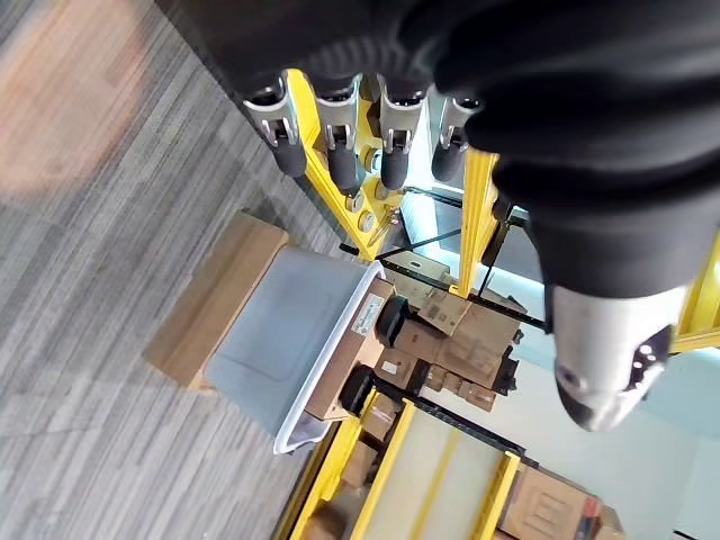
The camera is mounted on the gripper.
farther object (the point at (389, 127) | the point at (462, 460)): point at (462, 460)
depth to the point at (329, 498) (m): 2.35
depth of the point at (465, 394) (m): 2.43
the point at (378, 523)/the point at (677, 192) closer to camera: point at (677, 192)
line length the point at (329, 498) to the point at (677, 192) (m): 2.71
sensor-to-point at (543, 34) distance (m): 0.05
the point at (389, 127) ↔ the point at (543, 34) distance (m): 0.10
